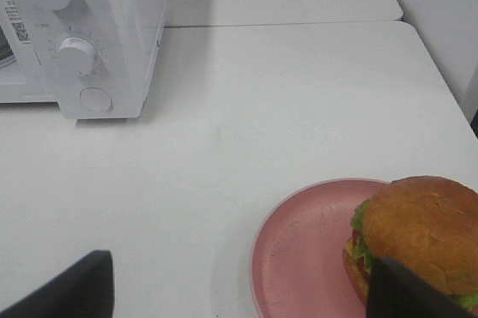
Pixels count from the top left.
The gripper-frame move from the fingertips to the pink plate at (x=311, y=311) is 0.059 metres to the right, 0.166 metres down and 0.193 metres forward.
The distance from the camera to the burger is 0.306 metres.
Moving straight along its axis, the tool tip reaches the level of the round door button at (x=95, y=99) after 0.403 metres.
